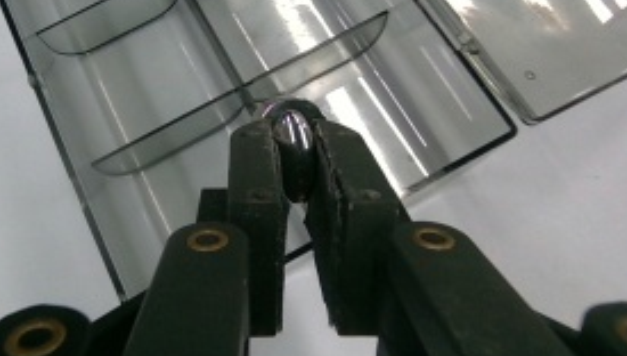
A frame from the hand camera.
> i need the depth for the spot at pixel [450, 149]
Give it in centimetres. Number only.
19.1
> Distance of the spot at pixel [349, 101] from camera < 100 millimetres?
No.
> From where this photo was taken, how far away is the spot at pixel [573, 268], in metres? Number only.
0.183
